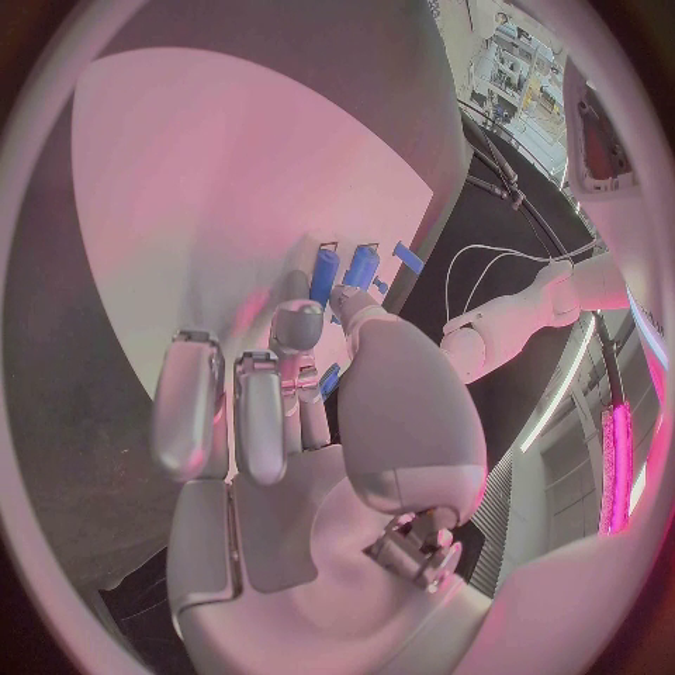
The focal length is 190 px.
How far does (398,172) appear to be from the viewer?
0.156 meters

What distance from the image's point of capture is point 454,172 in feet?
1.032

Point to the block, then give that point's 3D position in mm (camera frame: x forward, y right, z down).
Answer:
(363,265), at (147, 26, -46)

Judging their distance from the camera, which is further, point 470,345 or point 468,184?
point 468,184

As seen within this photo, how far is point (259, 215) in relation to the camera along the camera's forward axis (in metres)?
0.083

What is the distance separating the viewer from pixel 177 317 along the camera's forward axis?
0.074m

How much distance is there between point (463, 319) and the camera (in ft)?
1.080

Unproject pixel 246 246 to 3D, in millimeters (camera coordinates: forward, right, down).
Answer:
(87, -43, -37)

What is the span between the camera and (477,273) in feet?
1.833

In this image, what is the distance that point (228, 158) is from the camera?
56 mm

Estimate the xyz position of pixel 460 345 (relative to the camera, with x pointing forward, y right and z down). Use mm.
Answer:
(311, 245, 12)

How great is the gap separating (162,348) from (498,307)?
46.9 cm

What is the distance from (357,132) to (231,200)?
88 millimetres

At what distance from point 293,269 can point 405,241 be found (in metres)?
0.229

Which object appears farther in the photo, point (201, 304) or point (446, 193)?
point (446, 193)

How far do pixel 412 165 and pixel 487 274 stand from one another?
0.600 meters

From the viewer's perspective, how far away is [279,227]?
9.6cm

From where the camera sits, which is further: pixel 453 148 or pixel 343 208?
pixel 453 148
